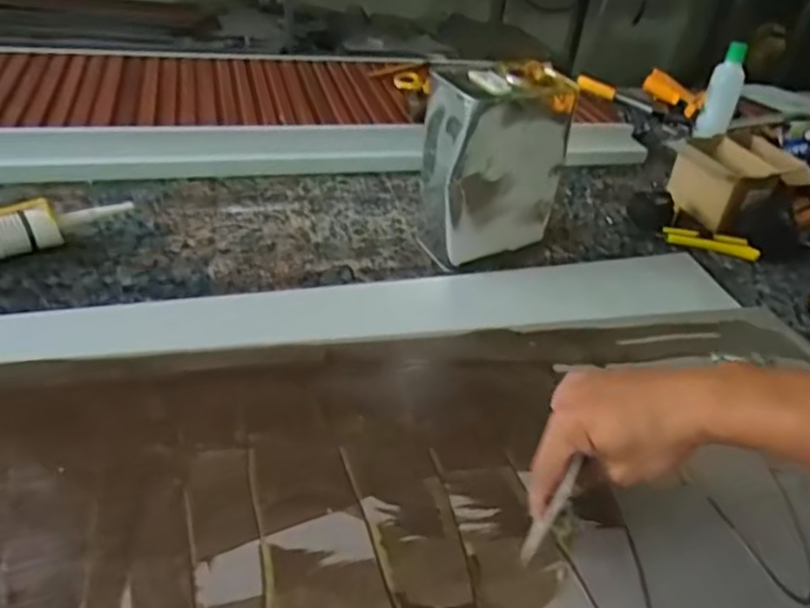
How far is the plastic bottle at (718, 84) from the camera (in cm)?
115.2
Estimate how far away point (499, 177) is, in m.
0.761
